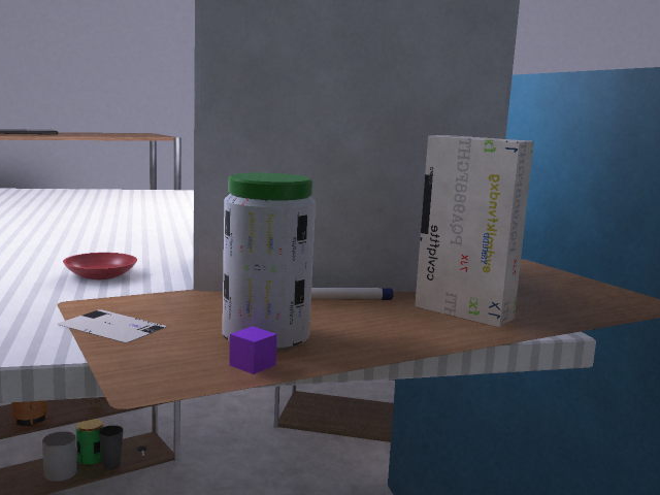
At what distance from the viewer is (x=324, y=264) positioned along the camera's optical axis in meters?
0.759

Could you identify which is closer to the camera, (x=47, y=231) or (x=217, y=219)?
(x=217, y=219)

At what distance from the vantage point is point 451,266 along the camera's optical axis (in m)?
0.692

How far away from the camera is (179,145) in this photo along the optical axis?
5.741ft

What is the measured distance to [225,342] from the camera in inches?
23.19

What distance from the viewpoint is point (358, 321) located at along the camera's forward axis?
668 mm

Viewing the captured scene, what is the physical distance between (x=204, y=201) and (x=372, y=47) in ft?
0.793

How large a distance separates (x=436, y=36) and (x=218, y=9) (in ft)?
0.760

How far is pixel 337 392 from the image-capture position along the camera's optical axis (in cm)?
246.1

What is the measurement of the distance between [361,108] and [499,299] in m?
0.247

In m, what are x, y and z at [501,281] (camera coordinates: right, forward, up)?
(0.166, 0.662, -0.033)

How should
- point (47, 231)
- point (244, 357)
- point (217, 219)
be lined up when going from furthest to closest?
1. point (47, 231)
2. point (217, 219)
3. point (244, 357)

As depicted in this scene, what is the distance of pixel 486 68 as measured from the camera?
29.23 inches

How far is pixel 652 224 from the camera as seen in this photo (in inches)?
35.81

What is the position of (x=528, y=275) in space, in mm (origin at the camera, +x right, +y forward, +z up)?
(258, 889, -37)

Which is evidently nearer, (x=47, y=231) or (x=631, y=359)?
(x=631, y=359)

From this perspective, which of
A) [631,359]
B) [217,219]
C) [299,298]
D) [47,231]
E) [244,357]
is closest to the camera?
[244,357]

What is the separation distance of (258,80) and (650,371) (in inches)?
25.23

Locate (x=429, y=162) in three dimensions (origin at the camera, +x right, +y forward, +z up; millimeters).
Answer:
(101, 689, 86)

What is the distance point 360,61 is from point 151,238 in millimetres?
452

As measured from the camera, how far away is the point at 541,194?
3.778 ft

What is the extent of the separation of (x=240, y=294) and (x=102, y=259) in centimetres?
32.7
